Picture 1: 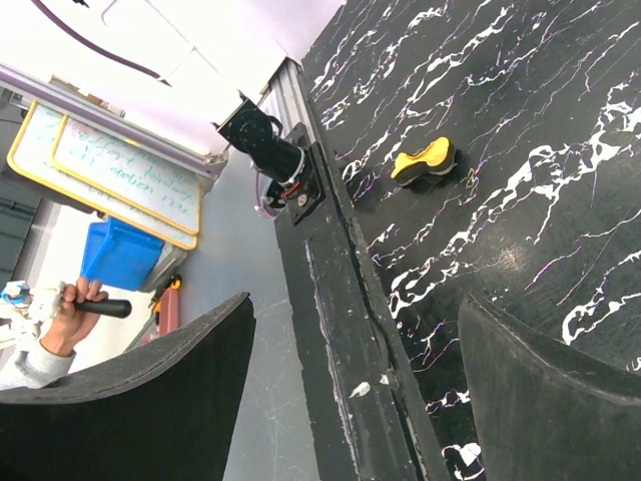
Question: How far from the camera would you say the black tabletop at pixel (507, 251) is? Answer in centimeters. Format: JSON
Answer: {"value_cm": 35.9}

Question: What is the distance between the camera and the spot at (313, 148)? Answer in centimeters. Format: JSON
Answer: {"value_cm": 68.4}

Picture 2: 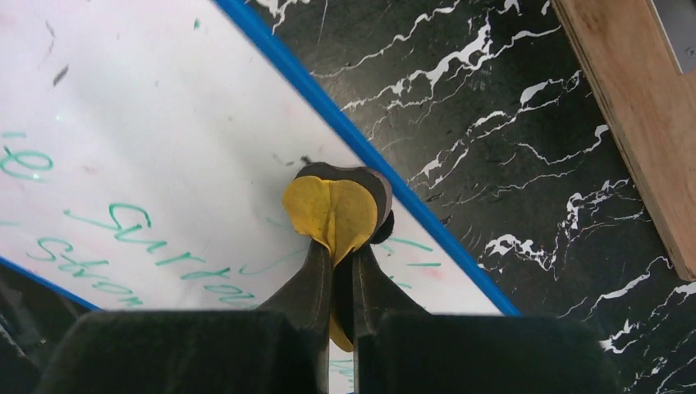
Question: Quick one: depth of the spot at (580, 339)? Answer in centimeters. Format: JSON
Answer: {"value_cm": 3.3}

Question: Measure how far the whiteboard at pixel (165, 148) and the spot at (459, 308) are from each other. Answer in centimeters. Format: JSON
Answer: {"value_cm": 15.3}

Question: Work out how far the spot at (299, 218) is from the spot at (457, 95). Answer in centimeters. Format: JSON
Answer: {"value_cm": 20.3}

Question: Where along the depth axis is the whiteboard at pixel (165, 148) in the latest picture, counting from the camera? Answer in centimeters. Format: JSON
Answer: {"value_cm": 13.7}

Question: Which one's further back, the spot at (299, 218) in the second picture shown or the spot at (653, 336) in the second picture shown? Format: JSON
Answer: {"value": "spot at (653, 336) in the second picture shown"}

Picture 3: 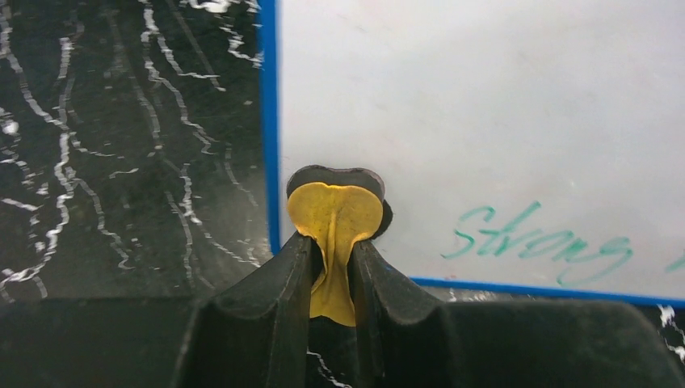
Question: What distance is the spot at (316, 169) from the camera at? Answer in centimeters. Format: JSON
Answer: {"value_cm": 12.6}

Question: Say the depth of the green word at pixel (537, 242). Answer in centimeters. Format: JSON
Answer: {"value_cm": 15.5}

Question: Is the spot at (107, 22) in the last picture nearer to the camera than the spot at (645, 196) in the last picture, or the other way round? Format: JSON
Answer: {"value": "spot at (645, 196) in the last picture"}

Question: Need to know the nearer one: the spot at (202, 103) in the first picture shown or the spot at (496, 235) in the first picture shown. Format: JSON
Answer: {"value": "spot at (496, 235) in the first picture shown"}

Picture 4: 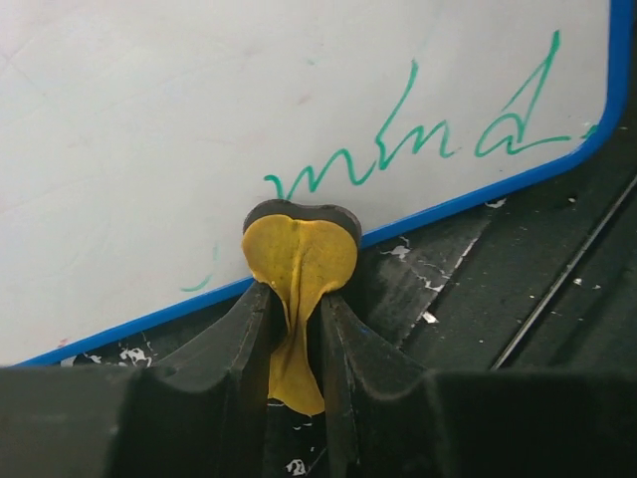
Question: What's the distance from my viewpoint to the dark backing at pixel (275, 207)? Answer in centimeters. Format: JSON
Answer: {"value_cm": 13.1}

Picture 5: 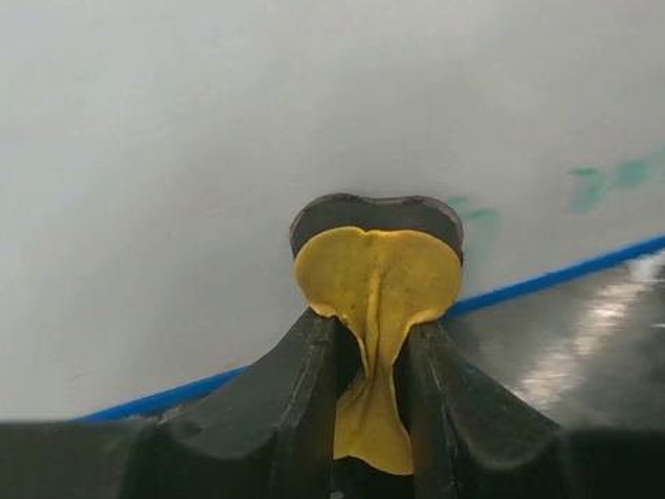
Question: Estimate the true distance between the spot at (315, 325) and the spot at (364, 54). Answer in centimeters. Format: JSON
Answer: {"value_cm": 9.2}

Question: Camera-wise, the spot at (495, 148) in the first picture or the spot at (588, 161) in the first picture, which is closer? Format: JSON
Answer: {"value": "spot at (588, 161) in the first picture"}

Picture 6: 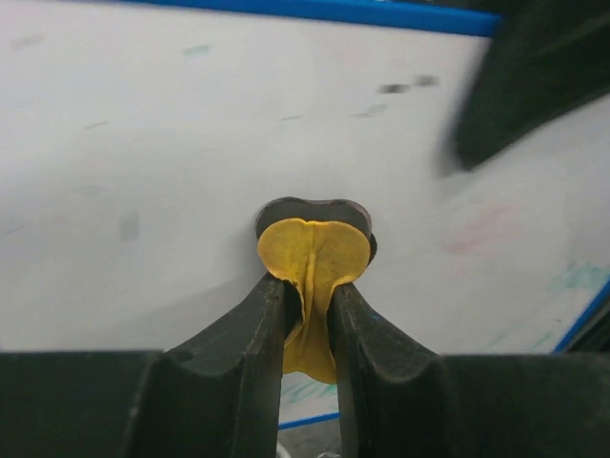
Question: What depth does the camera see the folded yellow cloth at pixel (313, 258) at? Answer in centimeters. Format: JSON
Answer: {"value_cm": 12.3}

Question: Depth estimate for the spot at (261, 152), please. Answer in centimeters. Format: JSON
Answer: {"value_cm": 12.3}

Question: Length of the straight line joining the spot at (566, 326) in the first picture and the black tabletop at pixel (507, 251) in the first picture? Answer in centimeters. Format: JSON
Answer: {"value_cm": 8.2}

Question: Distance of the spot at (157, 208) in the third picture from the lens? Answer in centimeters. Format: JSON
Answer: {"value_cm": 18.0}

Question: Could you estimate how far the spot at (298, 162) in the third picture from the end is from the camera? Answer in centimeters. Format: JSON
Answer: {"value_cm": 13.6}

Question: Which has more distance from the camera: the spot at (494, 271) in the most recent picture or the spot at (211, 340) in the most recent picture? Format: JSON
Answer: {"value": "spot at (494, 271) in the most recent picture"}

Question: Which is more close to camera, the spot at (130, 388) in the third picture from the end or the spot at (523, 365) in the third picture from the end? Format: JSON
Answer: {"value": "spot at (130, 388) in the third picture from the end"}

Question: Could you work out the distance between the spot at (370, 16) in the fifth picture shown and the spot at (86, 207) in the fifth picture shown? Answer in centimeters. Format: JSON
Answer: {"value_cm": 10.3}

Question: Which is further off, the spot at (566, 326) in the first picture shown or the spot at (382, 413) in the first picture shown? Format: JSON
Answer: {"value": "spot at (382, 413) in the first picture shown"}

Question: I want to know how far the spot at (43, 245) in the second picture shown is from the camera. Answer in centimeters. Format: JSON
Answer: {"value_cm": 18.2}

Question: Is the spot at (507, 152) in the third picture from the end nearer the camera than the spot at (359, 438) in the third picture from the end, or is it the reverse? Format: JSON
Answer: {"value": "spot at (359, 438) in the third picture from the end"}

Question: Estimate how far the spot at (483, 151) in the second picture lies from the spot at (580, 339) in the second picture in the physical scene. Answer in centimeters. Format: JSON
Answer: {"value_cm": 27.1}

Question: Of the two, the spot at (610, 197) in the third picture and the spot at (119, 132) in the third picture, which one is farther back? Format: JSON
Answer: {"value": "spot at (119, 132) in the third picture"}

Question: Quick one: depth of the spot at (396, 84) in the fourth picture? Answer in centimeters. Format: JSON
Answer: {"value_cm": 12.7}

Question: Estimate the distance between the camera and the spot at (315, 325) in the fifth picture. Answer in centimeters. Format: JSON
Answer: {"value_cm": 12.7}

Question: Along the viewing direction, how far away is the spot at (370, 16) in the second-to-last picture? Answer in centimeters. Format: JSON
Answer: {"value_cm": 18.2}

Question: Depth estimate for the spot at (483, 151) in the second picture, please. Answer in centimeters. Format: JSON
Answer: {"value_cm": 28.4}

